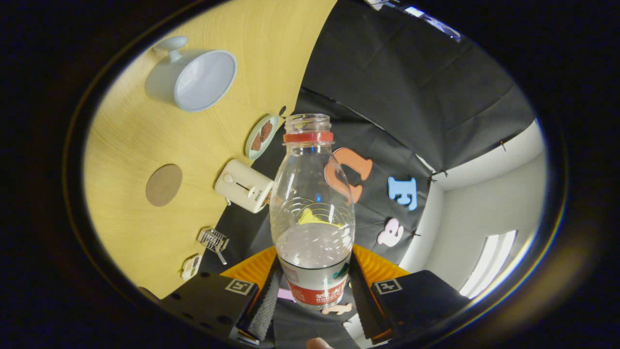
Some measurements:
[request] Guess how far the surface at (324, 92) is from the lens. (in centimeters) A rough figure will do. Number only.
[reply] 93
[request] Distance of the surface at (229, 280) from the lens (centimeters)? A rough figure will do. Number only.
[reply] 6
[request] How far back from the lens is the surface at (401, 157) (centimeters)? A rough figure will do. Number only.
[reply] 120
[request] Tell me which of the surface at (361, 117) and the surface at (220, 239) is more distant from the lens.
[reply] surface at (361, 117)
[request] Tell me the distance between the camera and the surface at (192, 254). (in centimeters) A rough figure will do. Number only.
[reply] 40
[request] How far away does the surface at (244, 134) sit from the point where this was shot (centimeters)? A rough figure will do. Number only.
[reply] 46
